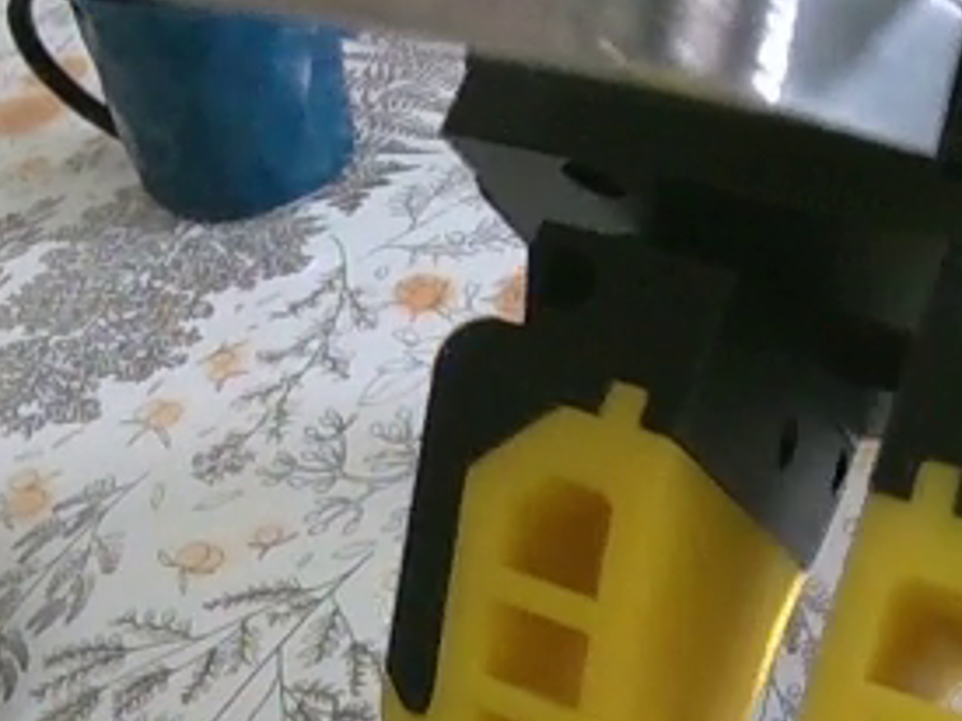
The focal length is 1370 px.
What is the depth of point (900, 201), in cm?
11.6
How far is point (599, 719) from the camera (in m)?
0.13
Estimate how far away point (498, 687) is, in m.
0.13
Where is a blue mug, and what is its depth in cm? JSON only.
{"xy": [229, 103], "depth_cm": 46.7}
